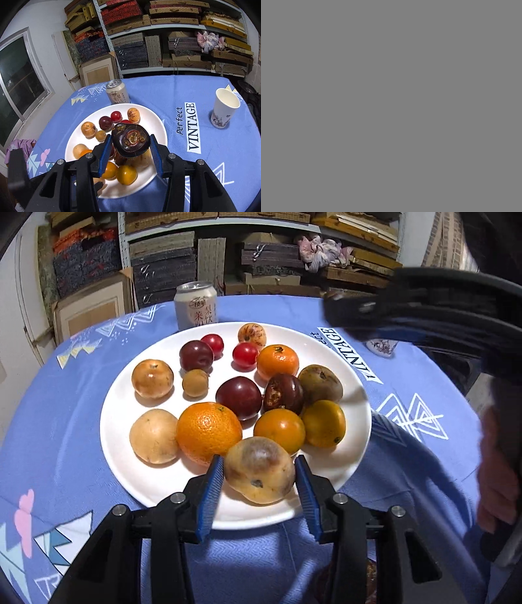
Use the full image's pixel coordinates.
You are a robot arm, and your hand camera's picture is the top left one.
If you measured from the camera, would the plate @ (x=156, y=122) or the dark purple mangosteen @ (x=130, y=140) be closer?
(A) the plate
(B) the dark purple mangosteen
B
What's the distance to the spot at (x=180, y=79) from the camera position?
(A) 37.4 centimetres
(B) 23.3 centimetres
A
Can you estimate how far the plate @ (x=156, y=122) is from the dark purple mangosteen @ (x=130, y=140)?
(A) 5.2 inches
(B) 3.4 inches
A
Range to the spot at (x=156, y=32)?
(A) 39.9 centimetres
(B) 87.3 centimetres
B
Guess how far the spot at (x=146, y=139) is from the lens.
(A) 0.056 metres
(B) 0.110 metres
B
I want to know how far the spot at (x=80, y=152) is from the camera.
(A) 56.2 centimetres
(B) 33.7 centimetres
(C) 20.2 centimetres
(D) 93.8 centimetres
C
